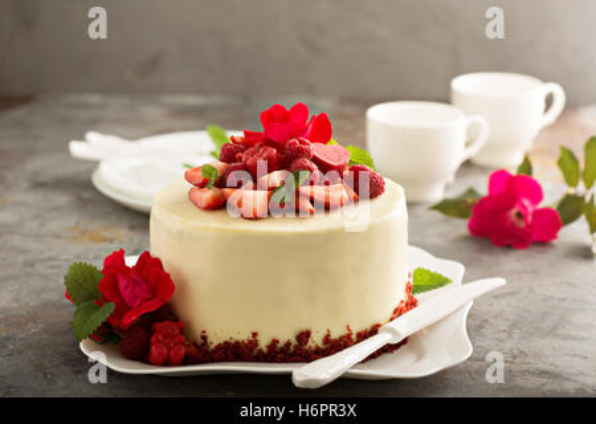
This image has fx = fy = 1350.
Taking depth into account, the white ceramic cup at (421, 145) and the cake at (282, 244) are 16.3 in apart.
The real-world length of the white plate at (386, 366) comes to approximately 9.7 in.
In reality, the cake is 6.3 in wide.
